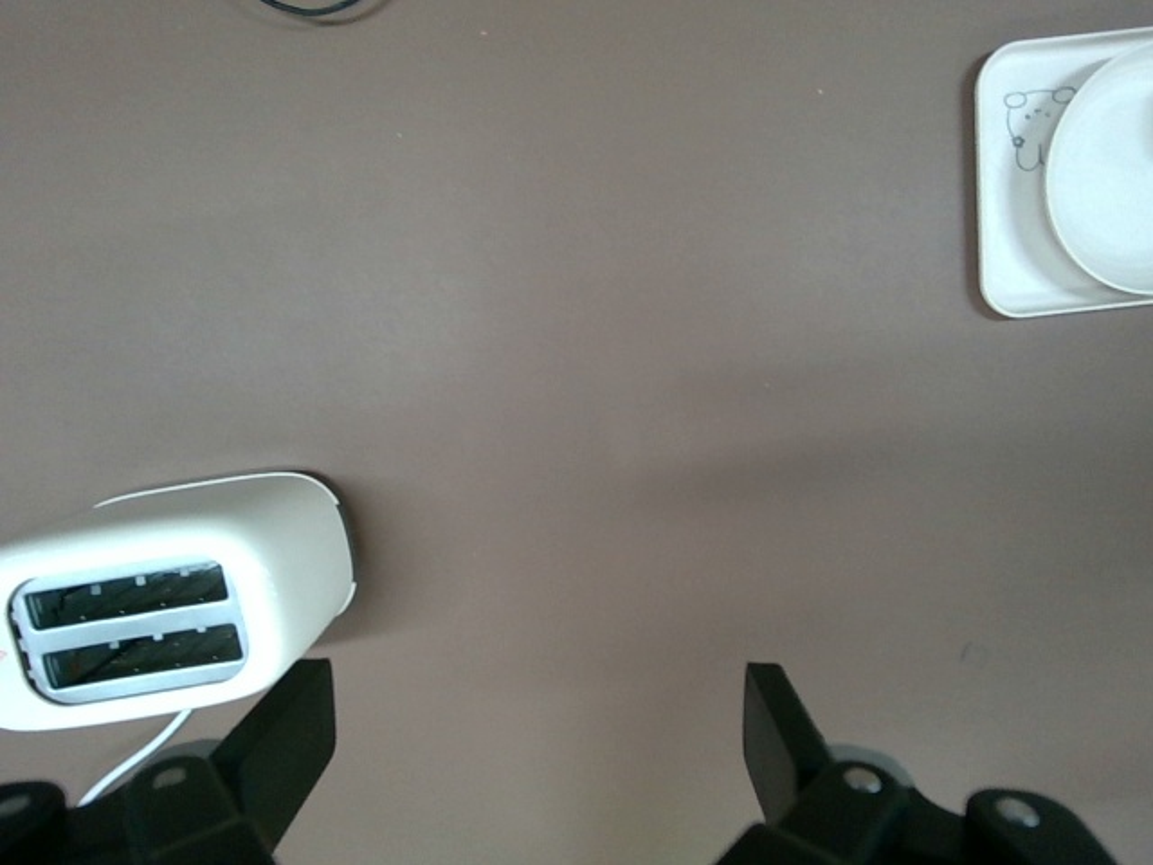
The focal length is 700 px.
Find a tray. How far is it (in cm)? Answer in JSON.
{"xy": [1009, 200], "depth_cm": 58.3}
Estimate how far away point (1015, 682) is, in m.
0.652
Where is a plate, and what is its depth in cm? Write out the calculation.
Pixel: (1108, 172)
Opposite edges: (1098, 71), (1098, 280)
Apparent size = 280 - 71 = 209 px
Real size ≈ 16.7 cm
Depth = focal length * real size / apparent size = 700 * 16.7 / 209 = 55.9 cm
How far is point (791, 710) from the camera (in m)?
0.128
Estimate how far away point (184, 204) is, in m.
0.562
